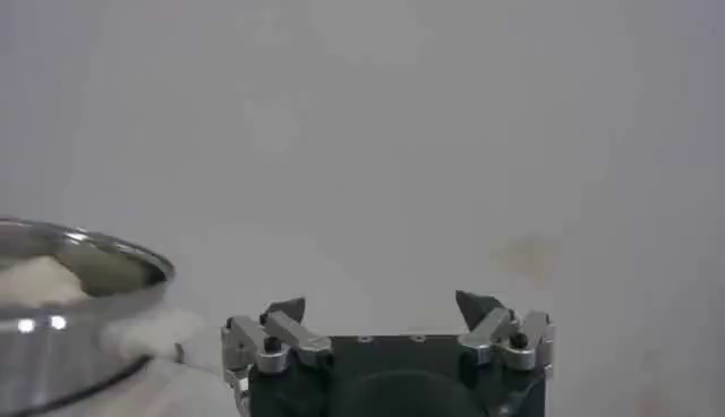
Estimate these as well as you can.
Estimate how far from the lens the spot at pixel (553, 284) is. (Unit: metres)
0.553m
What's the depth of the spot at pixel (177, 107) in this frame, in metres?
0.630m
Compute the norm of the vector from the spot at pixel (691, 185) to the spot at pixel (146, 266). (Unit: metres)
0.735m
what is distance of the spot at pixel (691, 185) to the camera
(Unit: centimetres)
52.8cm
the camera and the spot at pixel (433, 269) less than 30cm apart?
No
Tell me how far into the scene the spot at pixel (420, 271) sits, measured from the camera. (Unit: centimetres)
57.5cm
